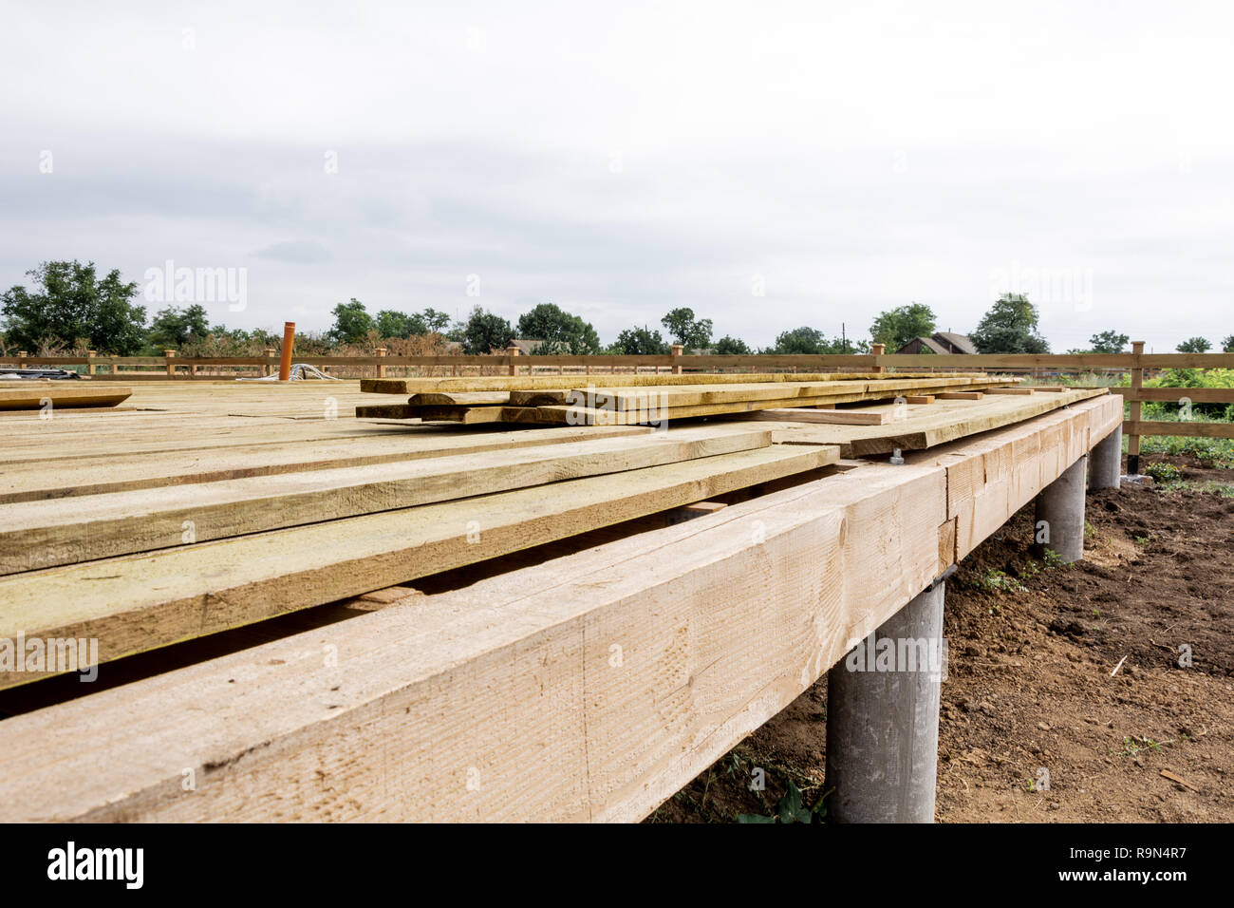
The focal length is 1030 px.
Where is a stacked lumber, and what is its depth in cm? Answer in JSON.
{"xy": [646, 398], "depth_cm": 470.6}
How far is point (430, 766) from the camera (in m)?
3.163
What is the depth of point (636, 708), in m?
3.398
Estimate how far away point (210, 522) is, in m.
3.432
